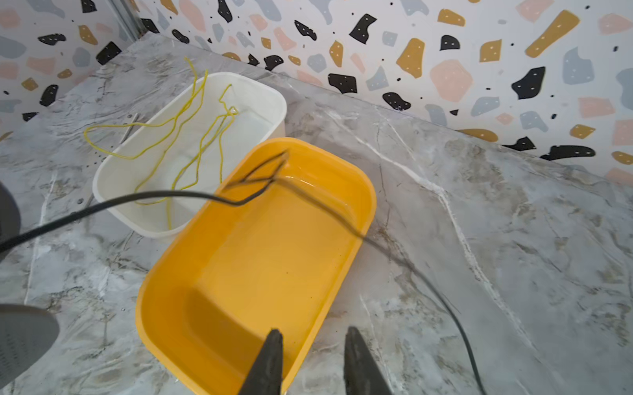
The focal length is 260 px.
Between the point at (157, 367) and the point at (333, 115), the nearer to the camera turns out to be the point at (157, 367).
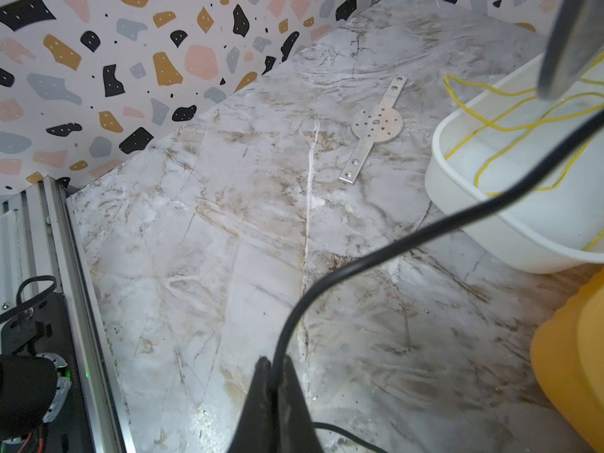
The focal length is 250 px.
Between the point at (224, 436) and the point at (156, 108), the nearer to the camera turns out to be the point at (224, 436).
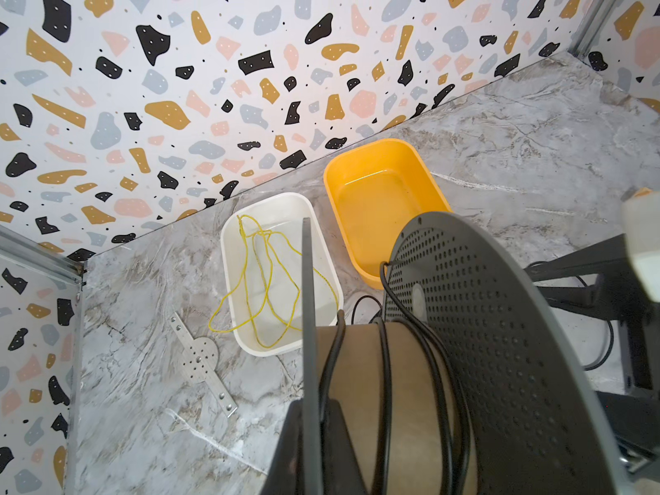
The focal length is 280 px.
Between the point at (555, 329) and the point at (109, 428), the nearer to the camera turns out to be the point at (555, 329).
